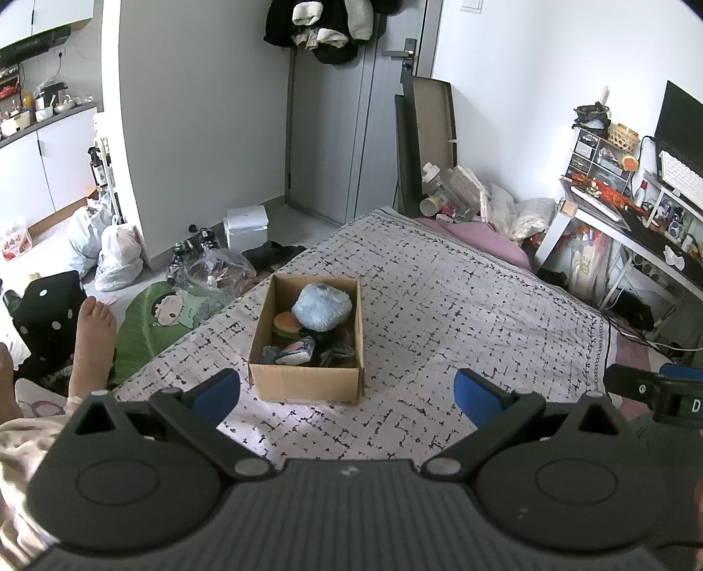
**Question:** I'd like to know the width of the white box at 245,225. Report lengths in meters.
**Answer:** 0.196 meters

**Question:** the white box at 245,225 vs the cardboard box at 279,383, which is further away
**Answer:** The white box is further away.

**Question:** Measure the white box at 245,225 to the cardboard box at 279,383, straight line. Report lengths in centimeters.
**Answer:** Close to 114.8 centimeters.

